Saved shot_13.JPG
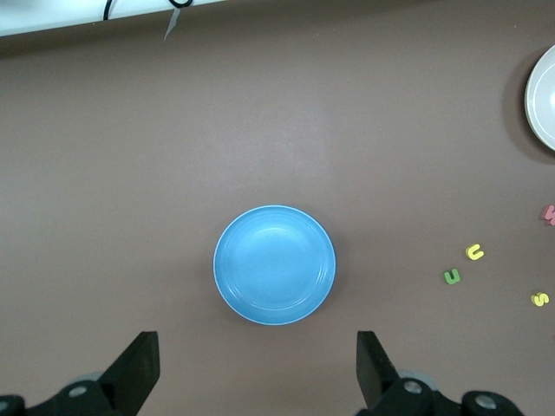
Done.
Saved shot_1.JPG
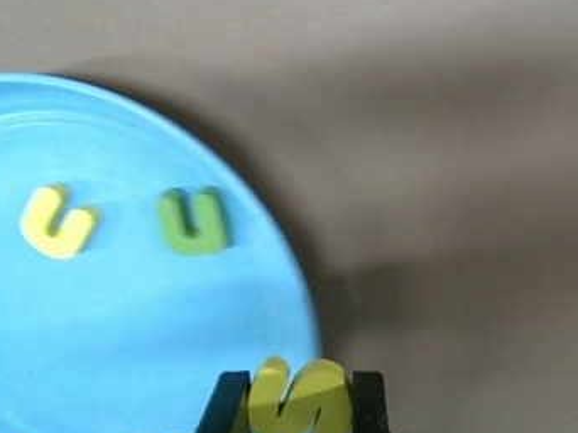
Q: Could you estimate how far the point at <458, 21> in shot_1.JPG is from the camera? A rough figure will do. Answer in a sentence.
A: Measured from the camera, the point at <458, 21> in shot_1.JPG is 20 centimeters away.
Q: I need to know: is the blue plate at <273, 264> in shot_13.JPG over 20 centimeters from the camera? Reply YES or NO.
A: YES
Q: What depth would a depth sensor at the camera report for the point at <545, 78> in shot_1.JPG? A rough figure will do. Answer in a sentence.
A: From where the picture was taken, the point at <545, 78> in shot_1.JPG is about 20 centimeters away.
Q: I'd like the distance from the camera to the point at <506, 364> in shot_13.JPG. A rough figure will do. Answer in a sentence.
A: In camera coordinates, the point at <506, 364> in shot_13.JPG has a depth of 59 centimeters.
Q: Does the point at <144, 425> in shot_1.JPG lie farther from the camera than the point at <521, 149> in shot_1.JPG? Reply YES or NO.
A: YES
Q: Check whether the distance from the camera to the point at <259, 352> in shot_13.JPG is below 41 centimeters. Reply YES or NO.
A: NO
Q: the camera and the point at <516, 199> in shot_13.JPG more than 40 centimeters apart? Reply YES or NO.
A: YES
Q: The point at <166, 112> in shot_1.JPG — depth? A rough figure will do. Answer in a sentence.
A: The point at <166, 112> in shot_1.JPG lies at roughly 24 centimeters from the camera.
